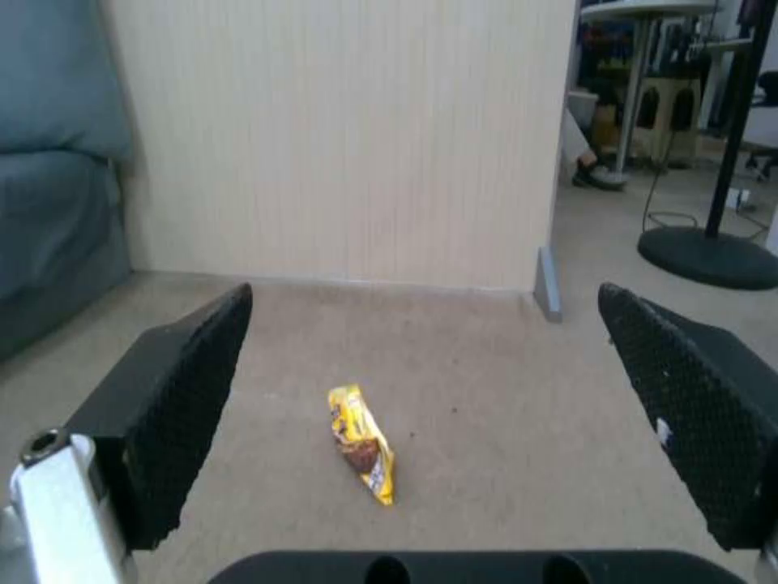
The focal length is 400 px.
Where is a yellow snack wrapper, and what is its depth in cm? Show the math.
Pixel: (361, 440)
Opposite edges: (334, 388), (392, 502)
Span in the image = sqrt((392 - 334)**2 + (502 - 388)**2) = 128 px
True span ~ 19.5 cm
Depth = focal length * true span / span in the image = 400 * 19.5 / 128 = 60.9 cm
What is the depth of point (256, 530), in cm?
54.3
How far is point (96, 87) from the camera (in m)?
0.974
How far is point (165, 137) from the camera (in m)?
1.100
